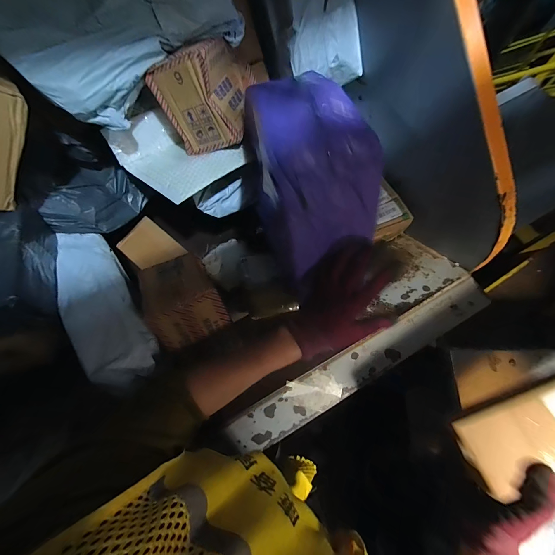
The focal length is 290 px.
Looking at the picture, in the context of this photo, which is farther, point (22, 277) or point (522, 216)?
point (522, 216)

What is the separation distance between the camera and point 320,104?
341mm

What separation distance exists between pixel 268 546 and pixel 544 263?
182.3cm

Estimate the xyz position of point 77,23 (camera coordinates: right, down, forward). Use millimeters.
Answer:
(-247, -314, 358)

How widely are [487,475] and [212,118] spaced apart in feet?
1.938

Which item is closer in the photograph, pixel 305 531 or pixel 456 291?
pixel 305 531

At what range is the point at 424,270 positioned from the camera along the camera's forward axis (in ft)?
2.031

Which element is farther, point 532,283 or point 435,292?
point 532,283

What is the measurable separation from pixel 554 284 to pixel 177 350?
1778mm

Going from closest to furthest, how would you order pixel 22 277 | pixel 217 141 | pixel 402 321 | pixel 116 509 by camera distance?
pixel 116 509, pixel 22 277, pixel 217 141, pixel 402 321

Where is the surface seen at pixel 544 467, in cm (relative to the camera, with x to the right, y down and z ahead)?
(28.5, 20.3, 30.8)

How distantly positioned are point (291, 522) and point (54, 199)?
1.863 feet

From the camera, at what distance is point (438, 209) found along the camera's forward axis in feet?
2.059

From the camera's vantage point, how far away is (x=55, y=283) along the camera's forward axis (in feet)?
1.526

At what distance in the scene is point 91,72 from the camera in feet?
1.239

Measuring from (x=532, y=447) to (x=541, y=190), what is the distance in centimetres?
130.0

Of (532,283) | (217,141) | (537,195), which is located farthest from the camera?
(532,283)

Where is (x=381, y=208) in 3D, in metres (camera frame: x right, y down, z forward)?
(0.229, -0.152, 0.638)

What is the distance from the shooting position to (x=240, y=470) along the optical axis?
0.299m

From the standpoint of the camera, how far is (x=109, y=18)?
0.366 metres

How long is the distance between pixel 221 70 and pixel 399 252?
50.4 centimetres

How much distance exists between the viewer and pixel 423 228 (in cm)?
68.2

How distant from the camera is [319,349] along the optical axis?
0.382 metres
